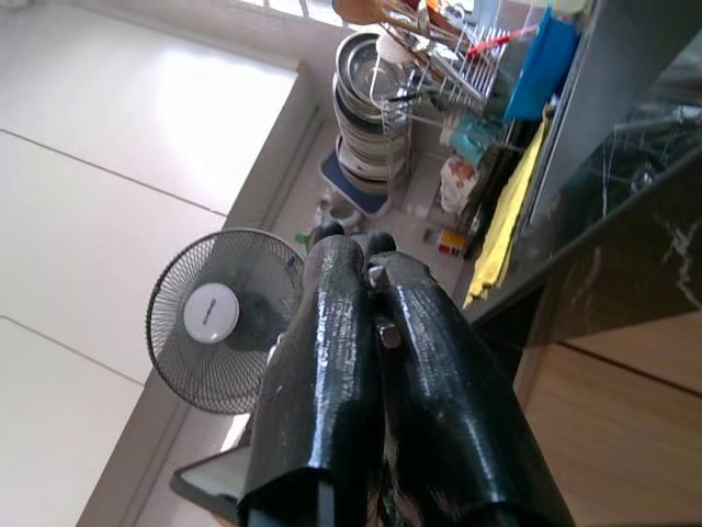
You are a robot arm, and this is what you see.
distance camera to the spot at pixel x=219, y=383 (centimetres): 79.9
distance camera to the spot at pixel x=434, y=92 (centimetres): 83.9
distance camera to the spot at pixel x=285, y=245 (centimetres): 81.5
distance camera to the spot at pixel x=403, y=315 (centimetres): 6.9
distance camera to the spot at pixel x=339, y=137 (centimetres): 111.8
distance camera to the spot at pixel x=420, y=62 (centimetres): 83.6
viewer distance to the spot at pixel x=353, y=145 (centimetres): 105.2
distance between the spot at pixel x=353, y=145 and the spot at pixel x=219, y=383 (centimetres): 60.6
